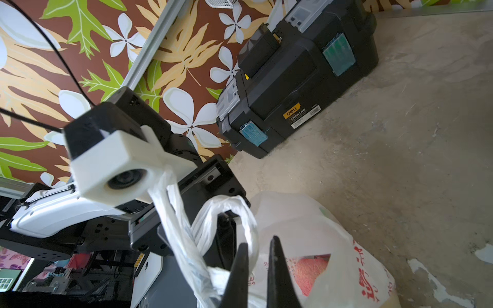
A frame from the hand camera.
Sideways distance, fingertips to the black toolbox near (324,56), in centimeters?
right 16.3 cm
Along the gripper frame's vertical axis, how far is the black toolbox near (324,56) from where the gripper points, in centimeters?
up 9.7 cm
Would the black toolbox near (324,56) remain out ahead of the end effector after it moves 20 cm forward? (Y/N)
Y
